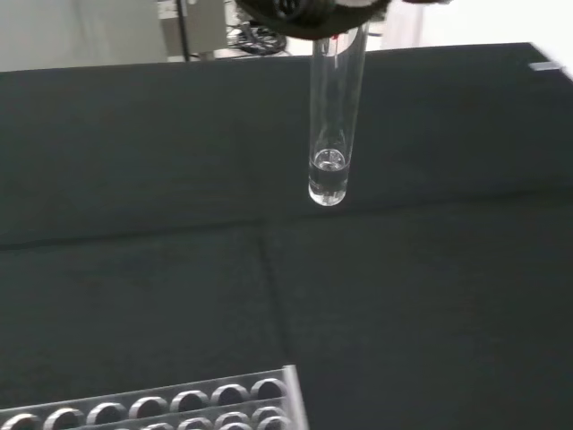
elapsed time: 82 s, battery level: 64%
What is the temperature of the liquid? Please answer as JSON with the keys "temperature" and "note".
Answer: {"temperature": null, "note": "The photo can't show how warm or cold the liquid is."}
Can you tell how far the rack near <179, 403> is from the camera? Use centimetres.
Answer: Roughly 35.9 cm.
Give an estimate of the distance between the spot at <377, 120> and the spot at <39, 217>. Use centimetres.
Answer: Roughly 40.4 cm.
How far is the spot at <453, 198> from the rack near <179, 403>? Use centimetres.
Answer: Roughly 36.3 cm.
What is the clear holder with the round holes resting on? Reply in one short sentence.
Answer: It is resting on a dark, black-looking surface.
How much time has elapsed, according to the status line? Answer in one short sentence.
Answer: The elapsed time is 82 seconds.
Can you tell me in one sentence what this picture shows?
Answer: A clear tube with a little colorless liquid at the bottom is held above a dark surface, with part of a clear holder full of round holes at the lower left and some cables in the background.
